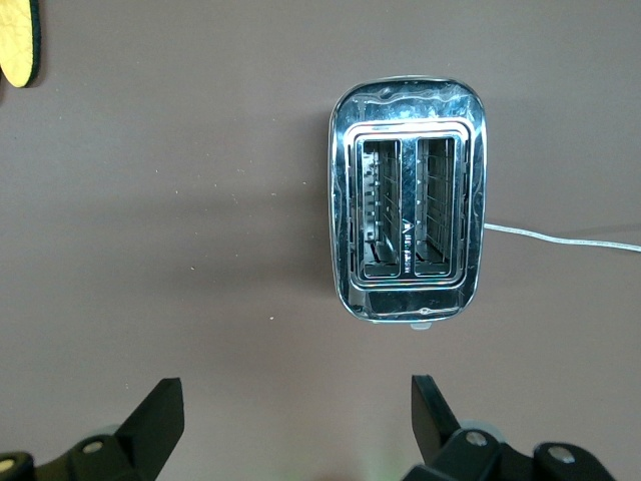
> How far is the toaster at pixel <410, 214> from where the picture was taken?
39.1 centimeters
> Measured side to side, is the toaster at pixel <410, 214> larger than 8.2 centimeters?
yes
> How long is the toaster at pixel <410, 214> in actual size?
25.3 centimeters
